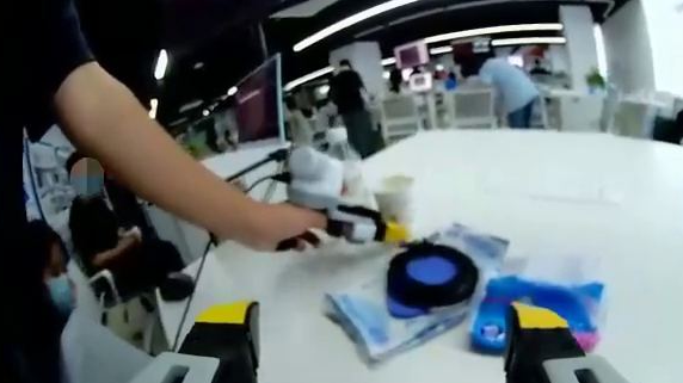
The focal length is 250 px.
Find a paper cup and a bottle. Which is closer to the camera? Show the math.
Paper cup: at (388, 196), depth ≈ 36.9 cm
Bottle: at (357, 193), depth ≈ 43.2 cm
Depths: 36.9 < 43.2
Closer: paper cup
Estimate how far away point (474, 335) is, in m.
0.191
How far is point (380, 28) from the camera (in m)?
4.642
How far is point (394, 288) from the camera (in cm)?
27.8
